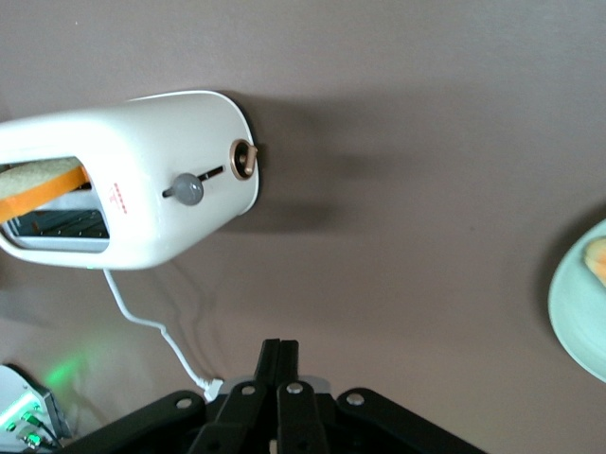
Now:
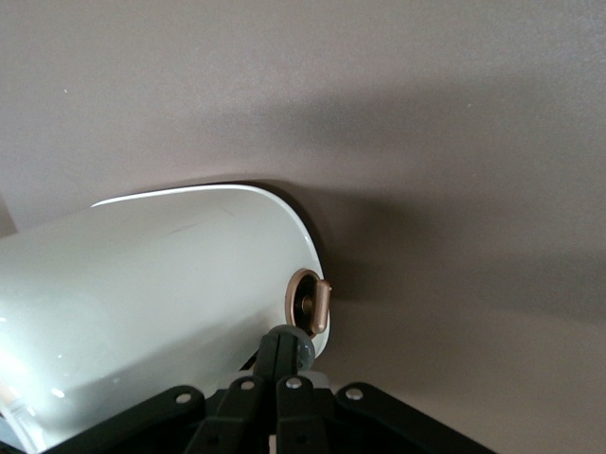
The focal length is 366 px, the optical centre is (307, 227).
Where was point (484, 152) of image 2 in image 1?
[340, 73]
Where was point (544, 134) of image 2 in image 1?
[368, 63]
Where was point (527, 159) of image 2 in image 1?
[361, 77]
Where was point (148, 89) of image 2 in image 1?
[142, 26]
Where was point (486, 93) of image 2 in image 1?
[340, 39]
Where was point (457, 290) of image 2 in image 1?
[331, 157]
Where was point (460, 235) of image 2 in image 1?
[331, 123]
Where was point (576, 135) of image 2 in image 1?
[381, 64]
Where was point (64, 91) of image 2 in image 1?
[75, 23]
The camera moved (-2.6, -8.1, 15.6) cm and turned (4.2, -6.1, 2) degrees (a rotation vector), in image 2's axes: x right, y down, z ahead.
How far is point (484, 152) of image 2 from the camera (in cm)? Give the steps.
In image 1: (340, 73)
Lens distortion: small
Without the rotation = (340, 73) rotated by (-4.2, 6.1, -2) degrees = (373, 100)
Shift in x = 373 - 484 = -111 px
Pixels from centre = 373 - 307 = 66 px
Depth = (focal length * move right - pixels from centre * move ahead) / shift = (366 * (-2.6) - 66 * 15.6) / (-111) = (-951.6 - 1029.6) / (-111) = -1981.2 / (-111) = 17.8 cm
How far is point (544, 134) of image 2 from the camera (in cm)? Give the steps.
In image 1: (368, 63)
Lens distortion: small
Without the rotation = (368, 63) rotated by (-4.2, 6.1, -2) degrees = (401, 88)
Shift in x = 401 - 544 = -143 px
Pixels from centre = 401 - 307 = 94 px
Depth = (focal length * move right - pixels from centre * move ahead) / shift = (366 * (-2.6) - 94 * 15.6) / (-143) = (-951.6 - 1466.4) / (-143) = -2418 / (-143) = 16.9 cm
